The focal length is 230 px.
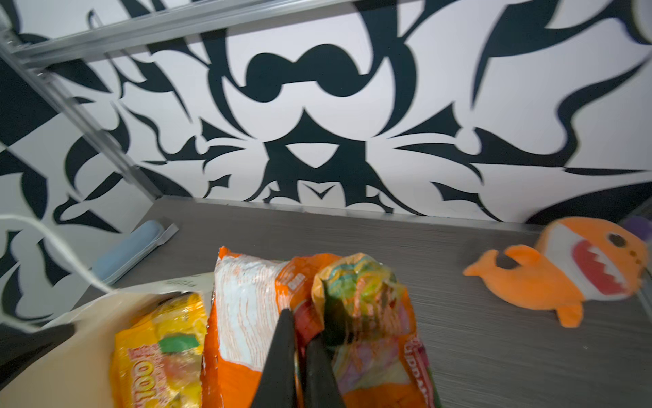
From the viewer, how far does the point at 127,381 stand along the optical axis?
0.912ft

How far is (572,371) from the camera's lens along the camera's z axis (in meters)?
0.344

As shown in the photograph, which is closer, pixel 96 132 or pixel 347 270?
pixel 347 270

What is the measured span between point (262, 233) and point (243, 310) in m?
0.479

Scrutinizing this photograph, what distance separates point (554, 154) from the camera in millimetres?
400

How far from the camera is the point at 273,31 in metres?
0.350

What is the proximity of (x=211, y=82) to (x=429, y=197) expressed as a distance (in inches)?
19.71

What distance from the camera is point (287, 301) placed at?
9.4 centimetres

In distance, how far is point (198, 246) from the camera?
0.575 metres

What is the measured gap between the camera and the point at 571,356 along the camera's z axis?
0.354 meters

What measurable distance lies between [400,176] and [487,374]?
0.335 meters

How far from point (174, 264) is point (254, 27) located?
521 mm

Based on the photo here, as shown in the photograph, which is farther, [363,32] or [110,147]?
[110,147]

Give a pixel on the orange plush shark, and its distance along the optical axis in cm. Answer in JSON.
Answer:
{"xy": [565, 272], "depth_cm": 36.0}

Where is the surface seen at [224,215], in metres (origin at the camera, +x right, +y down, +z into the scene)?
(-0.286, 0.032, 0.627)

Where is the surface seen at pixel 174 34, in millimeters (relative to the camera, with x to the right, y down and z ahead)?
(-241, -251, 351)

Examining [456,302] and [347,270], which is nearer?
[347,270]

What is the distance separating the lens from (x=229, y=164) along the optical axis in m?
0.587
